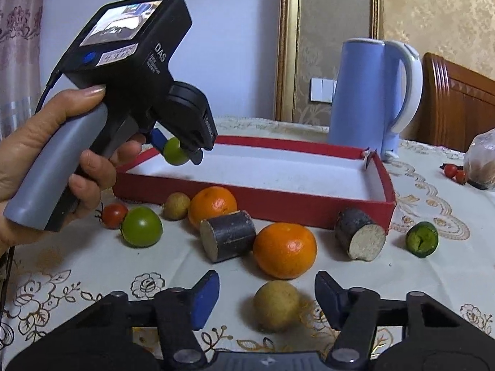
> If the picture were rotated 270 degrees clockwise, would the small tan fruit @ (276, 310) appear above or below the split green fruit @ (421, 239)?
below
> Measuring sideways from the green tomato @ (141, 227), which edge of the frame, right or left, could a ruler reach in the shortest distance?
left
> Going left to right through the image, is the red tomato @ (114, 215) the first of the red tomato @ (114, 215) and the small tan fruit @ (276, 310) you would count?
yes
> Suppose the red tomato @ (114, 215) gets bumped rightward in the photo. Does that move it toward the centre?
yes
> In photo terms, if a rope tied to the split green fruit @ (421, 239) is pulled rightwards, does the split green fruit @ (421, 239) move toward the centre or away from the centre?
away from the centre
